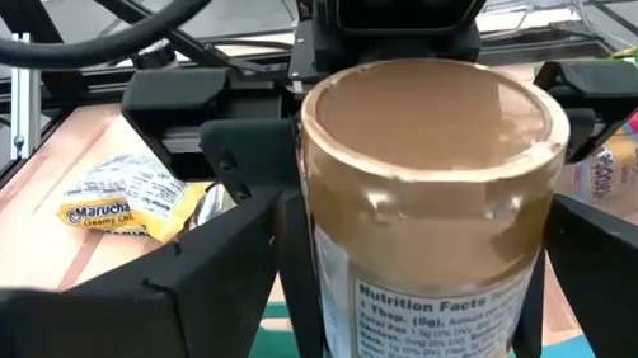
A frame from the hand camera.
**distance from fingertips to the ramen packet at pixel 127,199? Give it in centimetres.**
32.8cm

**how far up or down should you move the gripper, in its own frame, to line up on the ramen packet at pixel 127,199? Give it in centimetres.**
down: 11.6cm

